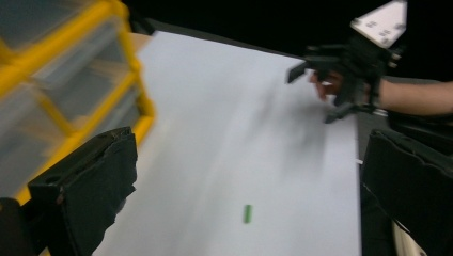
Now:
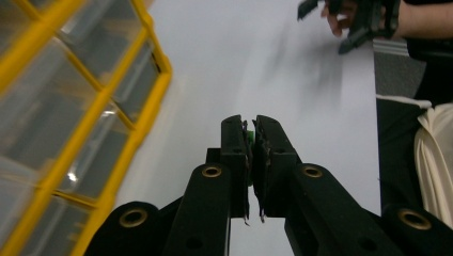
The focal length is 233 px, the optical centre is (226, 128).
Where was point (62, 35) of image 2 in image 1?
[37, 80]
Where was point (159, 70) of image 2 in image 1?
[142, 113]
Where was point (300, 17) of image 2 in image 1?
[289, 82]
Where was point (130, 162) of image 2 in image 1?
hidden
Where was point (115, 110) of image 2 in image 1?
hidden
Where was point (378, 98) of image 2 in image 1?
[359, 165]
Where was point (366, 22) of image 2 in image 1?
[351, 96]
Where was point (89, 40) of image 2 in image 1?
[67, 84]
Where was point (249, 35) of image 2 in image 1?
[238, 87]
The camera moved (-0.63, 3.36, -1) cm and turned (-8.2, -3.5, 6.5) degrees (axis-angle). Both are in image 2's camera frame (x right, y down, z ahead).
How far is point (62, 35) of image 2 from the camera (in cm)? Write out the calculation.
In image 1: (37, 80)
Lens distortion: small
Without the rotation = (37, 80) rotated by (8.2, 3.5, -6.5) degrees = (48, 68)
Parallax in y = 68 - 35 = 33 px
Pixels from centre = 68 - 128 = -60 px
Depth = (focal length * move down - pixels from centre * move ahead) / parallax = (233 * 3.36 - (-60) * (-1)) / 33 = (782.88 - 60) / 33 = 722.88 / 33 = 21.9 cm
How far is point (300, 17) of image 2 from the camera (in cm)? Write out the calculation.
In image 1: (289, 82)
Lens distortion: small
Without the rotation = (289, 82) rotated by (8.2, 3.5, -6.5) degrees = (300, 37)
Parallax in y = 37 - 17 = 20 px
Pixels from centre = 37 - 128 = -91 px
Depth = (focal length * move down - pixels from centre * move ahead) / parallax = (233 * 3.36 - (-91) * (-1)) / 20 = (782.88 - 91) / 20 = 691.88 / 20 = 34.6 cm
